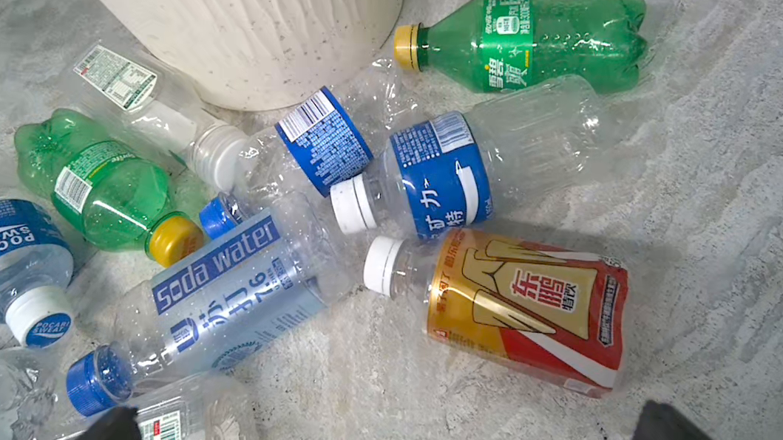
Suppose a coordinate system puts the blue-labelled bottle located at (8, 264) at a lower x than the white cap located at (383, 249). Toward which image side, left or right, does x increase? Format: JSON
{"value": "right"}
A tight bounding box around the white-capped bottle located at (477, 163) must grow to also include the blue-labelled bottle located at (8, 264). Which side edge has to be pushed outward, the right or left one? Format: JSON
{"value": "left"}
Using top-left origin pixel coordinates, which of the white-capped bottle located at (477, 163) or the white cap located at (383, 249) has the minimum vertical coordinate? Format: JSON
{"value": "the white-capped bottle"}
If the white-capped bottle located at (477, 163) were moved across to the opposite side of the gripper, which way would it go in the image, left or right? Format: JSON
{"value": "left"}
